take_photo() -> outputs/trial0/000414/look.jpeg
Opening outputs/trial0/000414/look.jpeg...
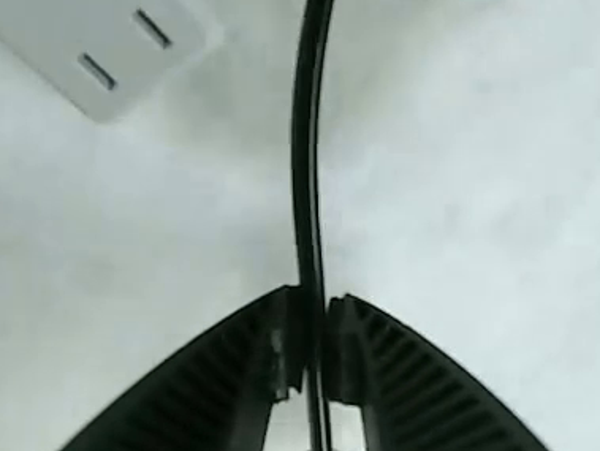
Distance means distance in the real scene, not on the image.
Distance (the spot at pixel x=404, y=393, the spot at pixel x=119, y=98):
6.4 cm
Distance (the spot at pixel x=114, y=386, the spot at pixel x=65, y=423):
1.7 cm
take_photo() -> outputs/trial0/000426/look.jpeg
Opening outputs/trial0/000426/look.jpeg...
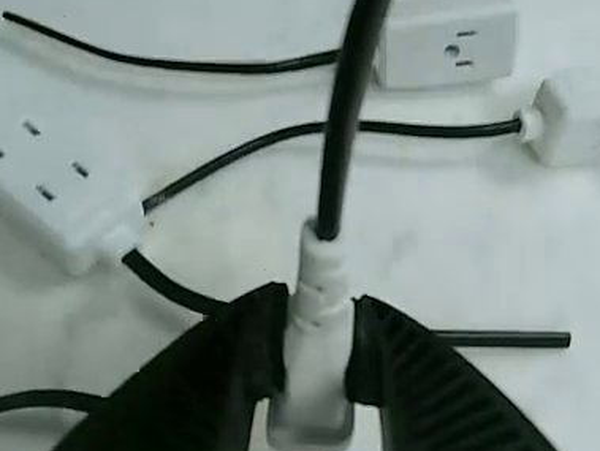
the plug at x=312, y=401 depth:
12.5 cm
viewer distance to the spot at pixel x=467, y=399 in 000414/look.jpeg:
10.2 cm
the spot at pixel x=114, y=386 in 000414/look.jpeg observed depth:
17.4 cm
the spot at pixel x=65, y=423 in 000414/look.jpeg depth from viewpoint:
18.0 cm
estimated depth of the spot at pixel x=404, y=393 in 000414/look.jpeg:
10.5 cm
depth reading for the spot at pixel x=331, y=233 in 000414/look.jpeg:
15.3 cm
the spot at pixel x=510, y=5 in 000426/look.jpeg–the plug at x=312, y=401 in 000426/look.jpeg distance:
16.4 cm
